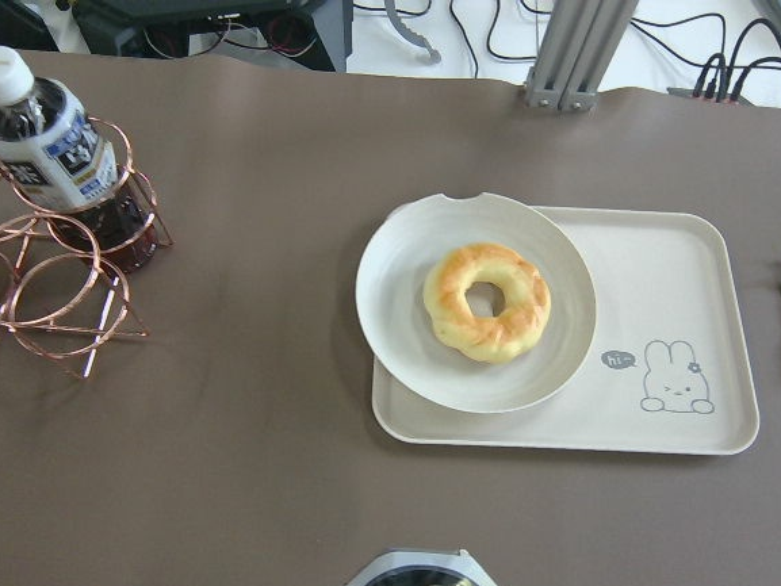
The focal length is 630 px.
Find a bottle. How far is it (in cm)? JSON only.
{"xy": [39, 131], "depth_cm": 38.0}
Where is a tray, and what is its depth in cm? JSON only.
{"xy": [669, 328], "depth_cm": 53.6}
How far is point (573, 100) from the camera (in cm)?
61.5
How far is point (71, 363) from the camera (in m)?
0.512
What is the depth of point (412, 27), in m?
0.816
